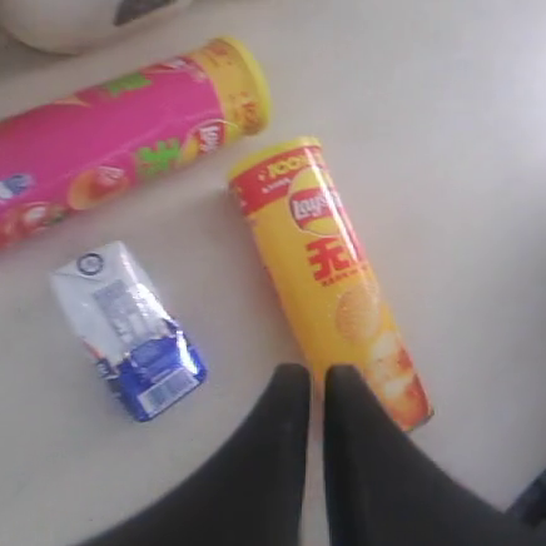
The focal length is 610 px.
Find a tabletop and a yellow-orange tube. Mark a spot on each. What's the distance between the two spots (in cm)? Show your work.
Tabletop: pixel (521, 188), depth ≈ 56.8 cm
Yellow-orange tube: pixel (331, 278), depth ≈ 41.0 cm
Gap across the image ≈ 19.3 cm
Depth gap = 56.8 - 41.0 = 15.8 cm
Total distance = √(gap across the image² + depth gap²) = √(19.3² + 15.8²) = 24.9 cm
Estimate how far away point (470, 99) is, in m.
0.571
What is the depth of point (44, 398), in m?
0.380
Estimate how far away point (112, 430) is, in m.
0.389
